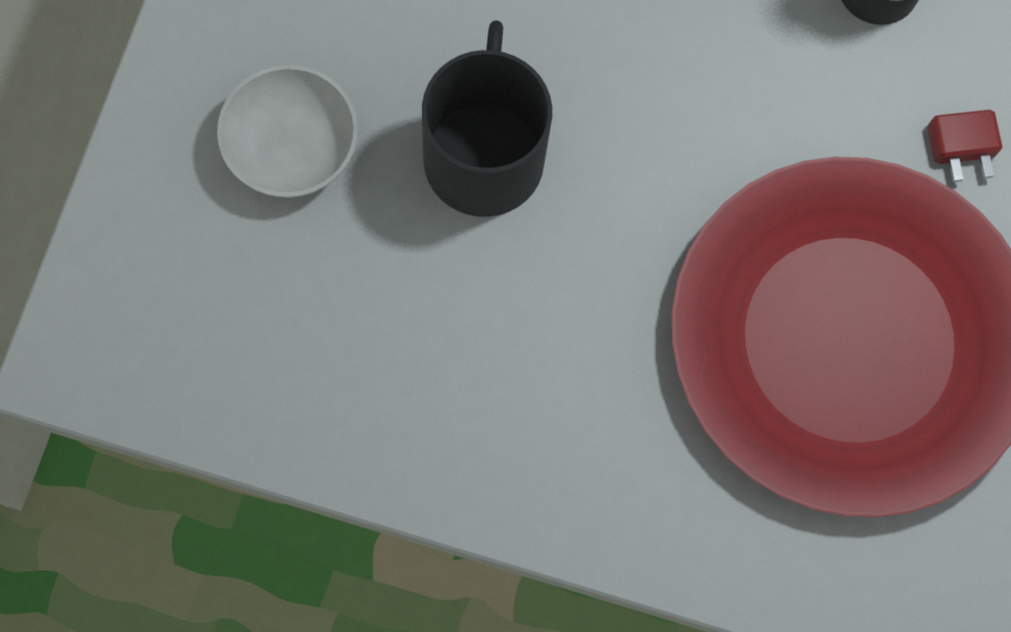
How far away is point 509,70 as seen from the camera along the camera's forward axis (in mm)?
1088

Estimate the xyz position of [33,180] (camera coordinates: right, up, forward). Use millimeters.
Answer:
(-458, 131, 1587)

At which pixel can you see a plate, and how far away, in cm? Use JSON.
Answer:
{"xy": [849, 336], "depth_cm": 111.9}

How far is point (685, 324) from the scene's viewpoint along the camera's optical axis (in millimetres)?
1100

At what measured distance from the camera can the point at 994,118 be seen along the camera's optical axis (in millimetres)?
1148

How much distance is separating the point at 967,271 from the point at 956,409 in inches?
3.83

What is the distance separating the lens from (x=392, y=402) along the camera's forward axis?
43.31 inches

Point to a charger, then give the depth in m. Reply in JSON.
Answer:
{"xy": [965, 140], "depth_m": 1.142}

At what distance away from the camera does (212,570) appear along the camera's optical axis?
185.4 centimetres

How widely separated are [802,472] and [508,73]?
1.079ft

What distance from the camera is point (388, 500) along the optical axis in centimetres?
108.3

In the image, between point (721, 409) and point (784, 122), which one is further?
point (784, 122)

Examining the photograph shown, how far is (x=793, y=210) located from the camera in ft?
3.714

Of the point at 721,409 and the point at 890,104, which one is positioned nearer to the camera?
the point at 721,409

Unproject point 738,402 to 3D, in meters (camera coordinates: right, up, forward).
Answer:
(0.157, -0.058, 1.098)

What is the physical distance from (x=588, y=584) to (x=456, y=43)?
0.392 m

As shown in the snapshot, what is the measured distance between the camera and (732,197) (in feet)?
3.680

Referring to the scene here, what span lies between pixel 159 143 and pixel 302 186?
0.108m
